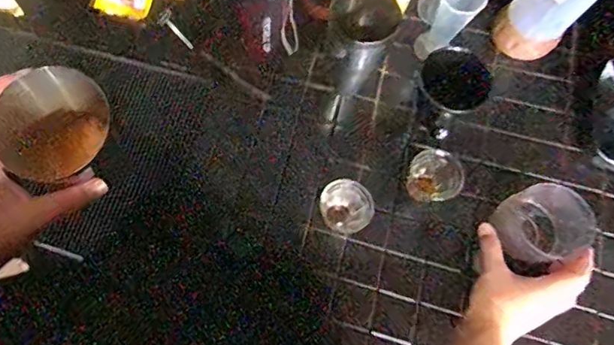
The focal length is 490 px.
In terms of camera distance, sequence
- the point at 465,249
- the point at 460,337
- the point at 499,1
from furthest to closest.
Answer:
the point at 499,1
the point at 465,249
the point at 460,337

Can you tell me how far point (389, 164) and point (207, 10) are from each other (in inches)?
13.11

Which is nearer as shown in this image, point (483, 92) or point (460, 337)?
point (460, 337)

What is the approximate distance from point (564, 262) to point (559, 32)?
1.028 ft

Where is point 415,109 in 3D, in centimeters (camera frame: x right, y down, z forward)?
(14.3, -8.8, 69.9)

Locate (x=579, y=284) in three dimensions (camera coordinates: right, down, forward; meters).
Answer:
(0.291, 0.119, 0.604)

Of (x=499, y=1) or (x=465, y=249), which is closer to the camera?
(x=465, y=249)

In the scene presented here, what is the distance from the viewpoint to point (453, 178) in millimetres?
675

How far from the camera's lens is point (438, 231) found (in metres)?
0.675

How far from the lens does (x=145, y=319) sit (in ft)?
1.673

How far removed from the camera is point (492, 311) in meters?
0.595

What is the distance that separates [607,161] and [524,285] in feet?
0.772

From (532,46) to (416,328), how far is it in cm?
42.5

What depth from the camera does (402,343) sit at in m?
0.634

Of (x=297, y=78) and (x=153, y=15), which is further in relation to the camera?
(x=297, y=78)

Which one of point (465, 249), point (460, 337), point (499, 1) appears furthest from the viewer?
point (499, 1)

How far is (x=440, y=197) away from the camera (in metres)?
0.678

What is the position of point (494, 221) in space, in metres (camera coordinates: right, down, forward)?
(0.225, 0.057, 0.660)

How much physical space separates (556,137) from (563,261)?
199 mm

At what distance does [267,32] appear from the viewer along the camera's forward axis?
25.93 inches

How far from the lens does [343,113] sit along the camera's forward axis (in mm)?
725

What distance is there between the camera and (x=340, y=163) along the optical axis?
71.5cm

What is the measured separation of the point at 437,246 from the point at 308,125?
236 millimetres
